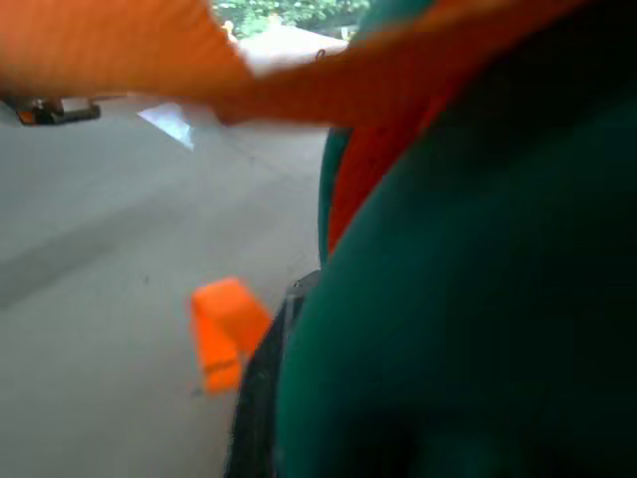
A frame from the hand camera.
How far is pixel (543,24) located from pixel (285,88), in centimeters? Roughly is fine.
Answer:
That's roughly 4 cm.
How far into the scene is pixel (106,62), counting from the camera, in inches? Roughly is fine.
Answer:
Roughly 3 in from the viewpoint.
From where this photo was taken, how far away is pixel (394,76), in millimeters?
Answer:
Pixel (394,76) sits about 65 mm away.
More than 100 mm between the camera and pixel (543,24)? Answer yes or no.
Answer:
no
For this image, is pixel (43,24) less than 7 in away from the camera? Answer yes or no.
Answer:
yes
